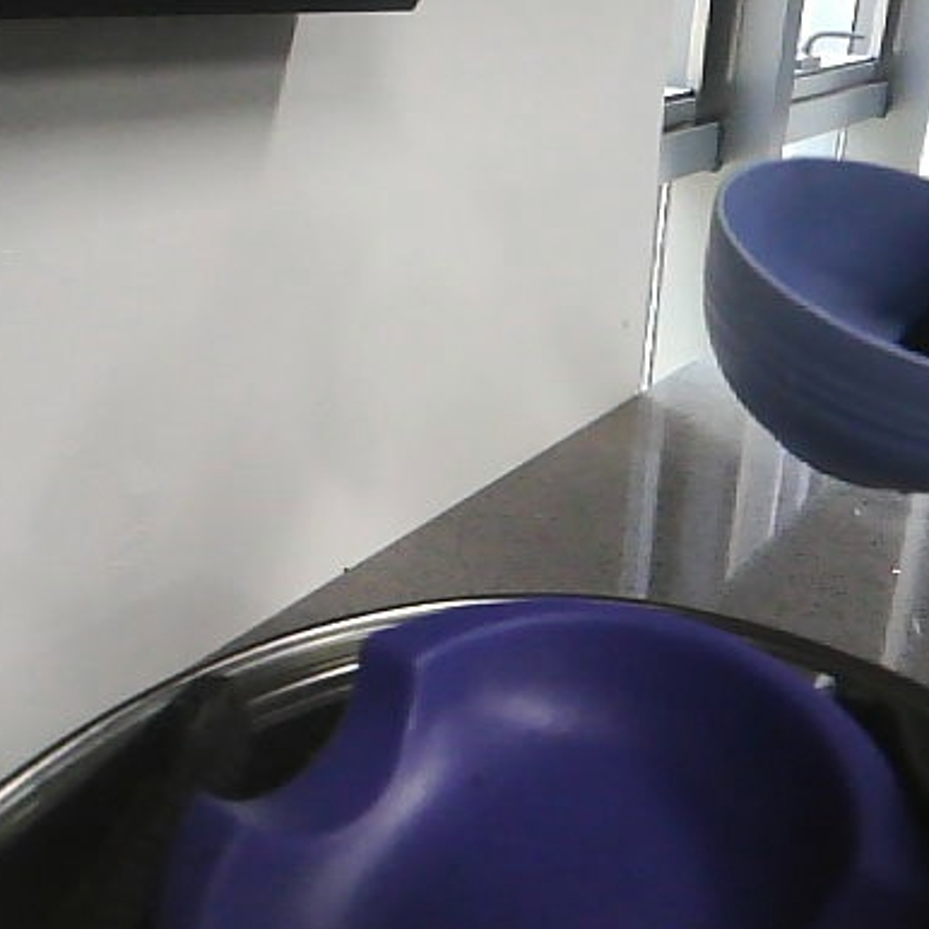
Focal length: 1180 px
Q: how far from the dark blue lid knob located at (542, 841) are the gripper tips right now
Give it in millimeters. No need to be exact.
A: 21 mm.
